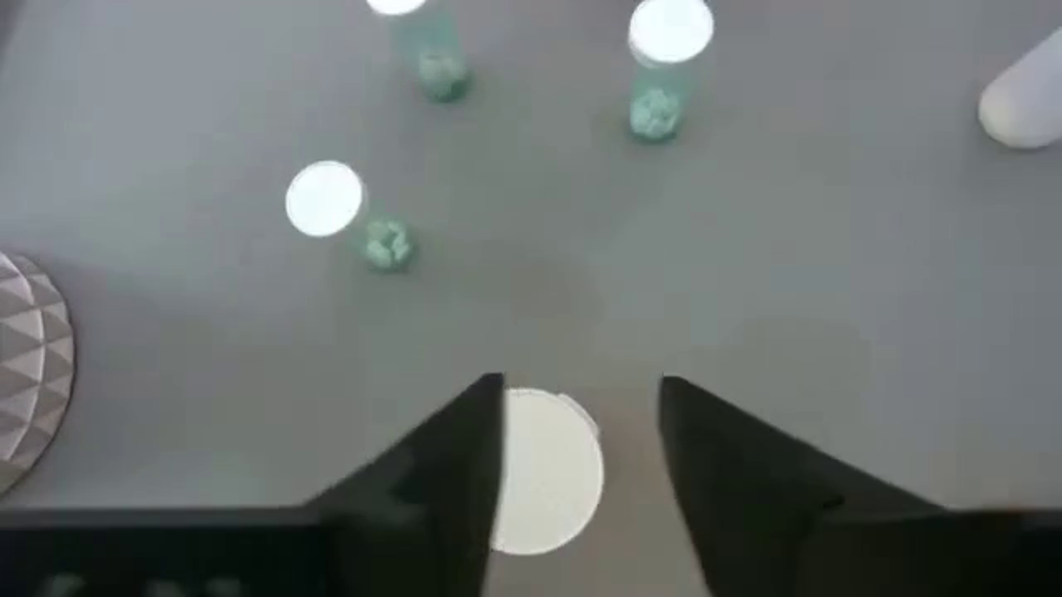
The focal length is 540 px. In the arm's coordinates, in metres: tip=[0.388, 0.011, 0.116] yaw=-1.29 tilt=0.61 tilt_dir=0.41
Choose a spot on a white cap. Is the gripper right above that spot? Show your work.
White cap: at (661, 38)
Going straight down, the gripper lands at: (586, 410)
Gap right in the picture ≈ 0.028 m
Gap up in the picture ≈ 0.114 m
Picture right, in the arm's axes = (cos(yaw), sin(yaw)) = (cos(-1.29), sin(-1.29)) = (0.277, -0.961)
Picture up, in the arm's axes = (-sin(yaw), cos(yaw)) = (0.961, 0.277)
Move = gap right × picture right + gap up × picture up = 0.028 × (0.277, -0.961) + 0.114 × (0.961, 0.277) = (0.117, 0.005) m
New position = tip + move = (0.388, 0.011) + (0.117, 0.005) = (0.505, 0.016) m
Length of the move = √(0.117² + 0.005²) = 0.117 m
Lined up (within 0.02 m)? 0.117 ≥ 0.02, so no
